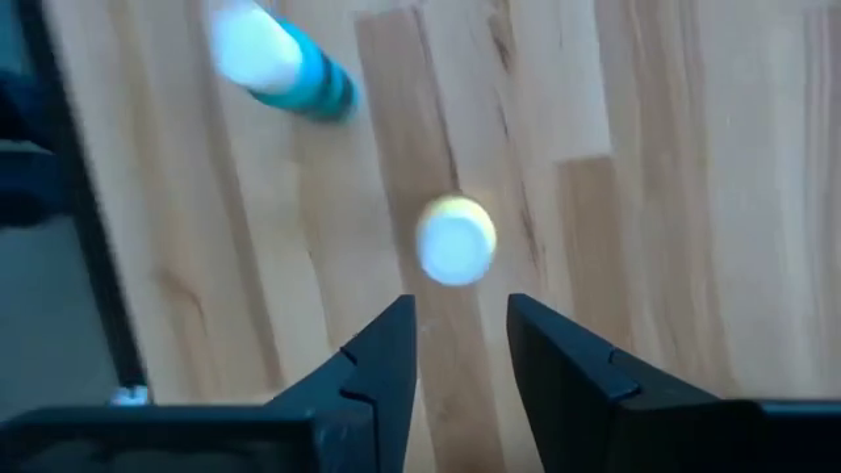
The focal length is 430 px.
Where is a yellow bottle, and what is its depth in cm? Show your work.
Pixel: (457, 242)
Edge pixels: (415, 240), (496, 240)
Size in pixels = 496 - 415 = 81 px
Real size ≈ 2.9 cm
Depth = focal length × real size / size in pixels = 430 × 2.9 / 81 = 15.4 cm
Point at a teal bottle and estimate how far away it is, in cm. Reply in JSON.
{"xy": [284, 59], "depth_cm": 15.5}
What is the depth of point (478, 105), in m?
0.241
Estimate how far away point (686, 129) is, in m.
0.234
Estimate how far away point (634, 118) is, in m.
0.235
